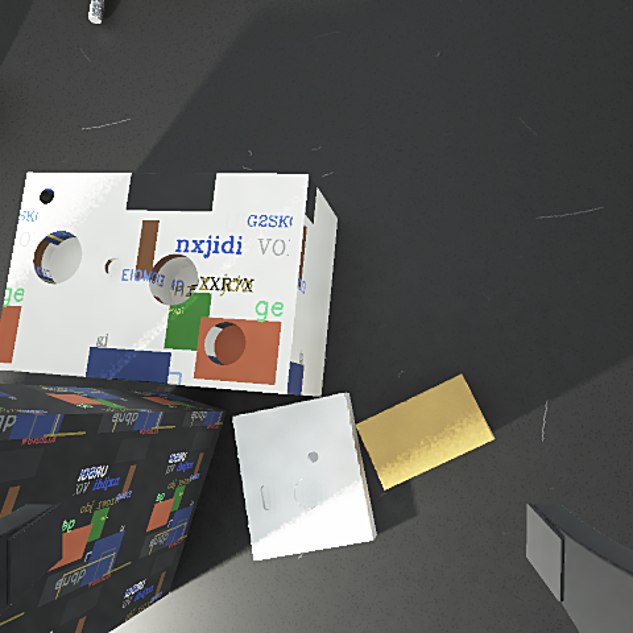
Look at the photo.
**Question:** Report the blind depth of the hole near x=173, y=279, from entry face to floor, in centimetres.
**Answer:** 2.6 centimetres

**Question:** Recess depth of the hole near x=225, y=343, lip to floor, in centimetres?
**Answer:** 1.3 centimetres

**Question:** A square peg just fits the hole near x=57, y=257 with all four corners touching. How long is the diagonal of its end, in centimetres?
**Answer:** 3.4 centimetres

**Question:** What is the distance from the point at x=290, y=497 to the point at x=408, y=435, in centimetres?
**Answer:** 10.0 centimetres

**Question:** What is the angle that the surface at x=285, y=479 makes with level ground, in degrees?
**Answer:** 0°

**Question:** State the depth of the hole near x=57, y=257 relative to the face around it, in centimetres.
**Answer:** 1.4 centimetres

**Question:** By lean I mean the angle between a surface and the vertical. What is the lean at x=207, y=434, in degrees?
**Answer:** 0°

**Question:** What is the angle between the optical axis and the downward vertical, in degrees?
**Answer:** 17°

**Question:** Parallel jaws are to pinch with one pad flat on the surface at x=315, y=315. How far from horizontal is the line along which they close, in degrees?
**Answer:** 0°

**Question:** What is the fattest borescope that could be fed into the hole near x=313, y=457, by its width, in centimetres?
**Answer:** 0.7 centimetres

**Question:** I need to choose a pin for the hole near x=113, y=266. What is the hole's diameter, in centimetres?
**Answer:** 1.1 centimetres

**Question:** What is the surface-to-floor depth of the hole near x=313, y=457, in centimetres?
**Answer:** 0.4 centimetres

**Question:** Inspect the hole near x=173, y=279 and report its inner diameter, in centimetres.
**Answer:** 3.1 centimetres

